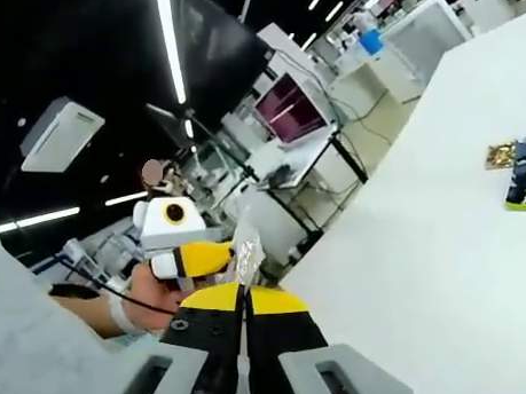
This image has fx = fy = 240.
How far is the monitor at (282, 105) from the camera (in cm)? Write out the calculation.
Actual span ~ 20.7 cm
Edges: (270, 89), (305, 134)
Span in pixels = sqrt((305 - 270)**2 + (134 - 89)**2) = 57 px
Distance from the camera = focal length * actual span / span in pixels = 240 * 20.7 / 57 = 87.2 cm
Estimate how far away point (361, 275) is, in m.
0.353
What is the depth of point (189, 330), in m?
0.068
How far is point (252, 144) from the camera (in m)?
5.352
